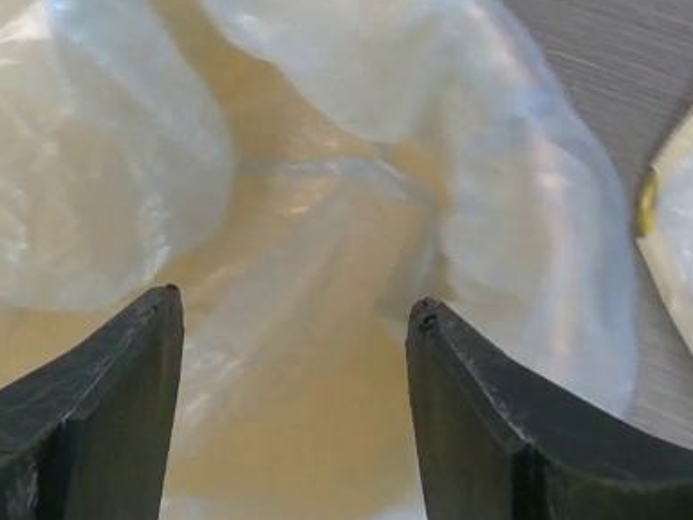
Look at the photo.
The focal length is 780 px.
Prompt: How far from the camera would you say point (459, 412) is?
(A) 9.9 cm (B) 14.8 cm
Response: (A) 9.9 cm

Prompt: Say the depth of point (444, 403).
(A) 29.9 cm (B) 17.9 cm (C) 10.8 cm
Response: (C) 10.8 cm

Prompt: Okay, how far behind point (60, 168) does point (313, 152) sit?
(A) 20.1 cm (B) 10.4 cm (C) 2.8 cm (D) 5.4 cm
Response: (B) 10.4 cm

